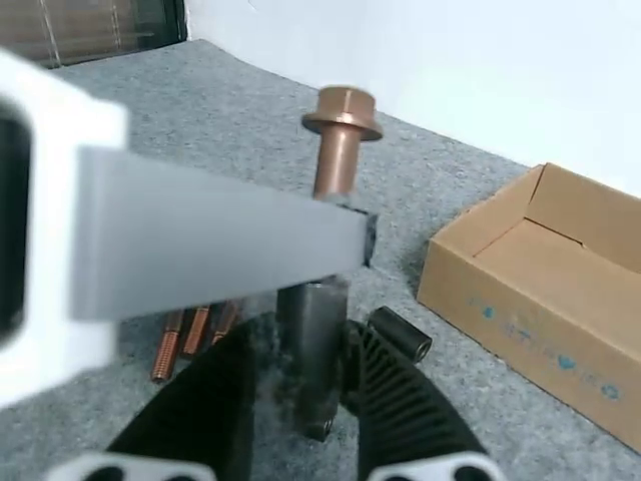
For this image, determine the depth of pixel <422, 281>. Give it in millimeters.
276
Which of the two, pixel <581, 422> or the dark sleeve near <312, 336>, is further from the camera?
pixel <581, 422>
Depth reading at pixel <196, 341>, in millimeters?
246
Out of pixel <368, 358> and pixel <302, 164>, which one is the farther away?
pixel <302, 164>
